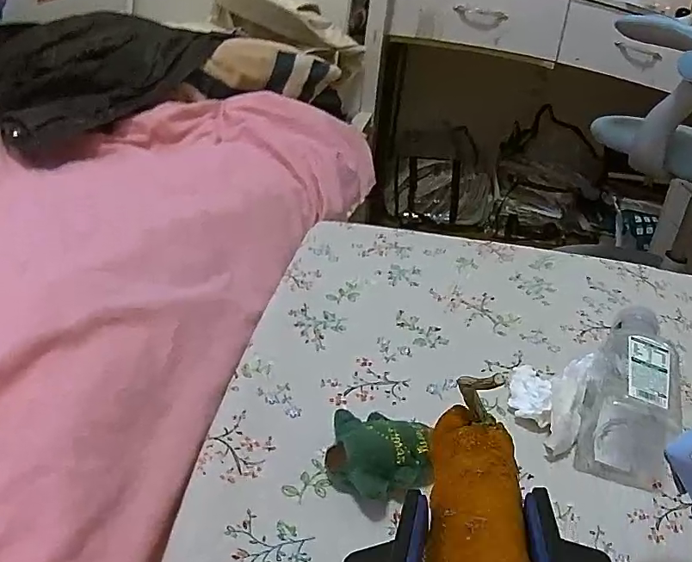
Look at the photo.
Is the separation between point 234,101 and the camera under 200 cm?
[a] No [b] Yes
b
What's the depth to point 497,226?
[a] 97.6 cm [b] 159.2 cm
b
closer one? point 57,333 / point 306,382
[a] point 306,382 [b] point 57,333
b
